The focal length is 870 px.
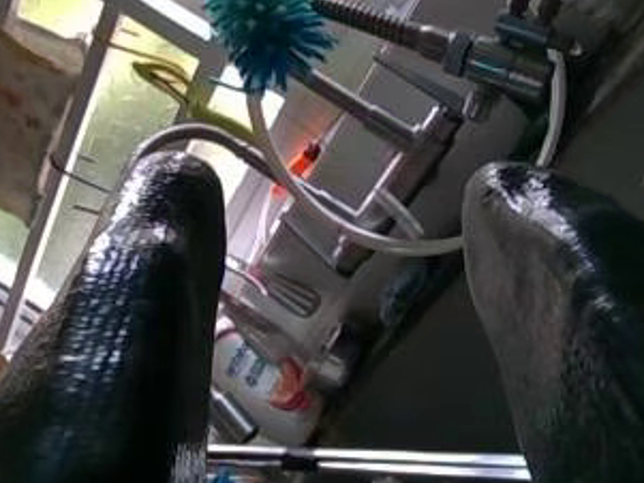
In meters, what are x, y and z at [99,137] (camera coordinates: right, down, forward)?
(-0.232, -0.108, 0.854)

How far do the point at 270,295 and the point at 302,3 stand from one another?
41.1 cm

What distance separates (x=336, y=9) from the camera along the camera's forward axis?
0.458 m

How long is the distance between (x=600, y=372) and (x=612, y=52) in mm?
521

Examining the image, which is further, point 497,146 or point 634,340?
point 497,146

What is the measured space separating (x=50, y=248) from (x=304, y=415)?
0.362 meters

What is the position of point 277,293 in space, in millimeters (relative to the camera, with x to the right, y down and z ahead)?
(-45, 48, 821)

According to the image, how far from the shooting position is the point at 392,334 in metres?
0.732

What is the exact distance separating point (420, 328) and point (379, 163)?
139mm

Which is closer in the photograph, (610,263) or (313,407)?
(610,263)

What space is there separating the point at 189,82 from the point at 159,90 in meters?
0.049

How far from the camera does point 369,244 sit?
26.46 inches

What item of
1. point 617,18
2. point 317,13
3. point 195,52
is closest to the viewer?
point 317,13

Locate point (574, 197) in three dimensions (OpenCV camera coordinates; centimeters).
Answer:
(2.5, -0.4, 8.4)

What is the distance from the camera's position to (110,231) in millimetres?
76

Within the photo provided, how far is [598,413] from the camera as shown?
0.228ft

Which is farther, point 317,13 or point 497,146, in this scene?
point 497,146

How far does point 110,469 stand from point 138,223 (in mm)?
26

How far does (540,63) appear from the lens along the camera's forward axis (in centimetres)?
43.2

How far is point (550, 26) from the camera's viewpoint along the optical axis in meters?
0.430

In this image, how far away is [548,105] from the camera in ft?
1.949

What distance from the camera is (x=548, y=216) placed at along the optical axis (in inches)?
3.23

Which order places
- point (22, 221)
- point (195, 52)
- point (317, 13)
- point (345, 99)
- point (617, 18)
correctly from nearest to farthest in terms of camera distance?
point (317, 13)
point (617, 18)
point (345, 99)
point (195, 52)
point (22, 221)
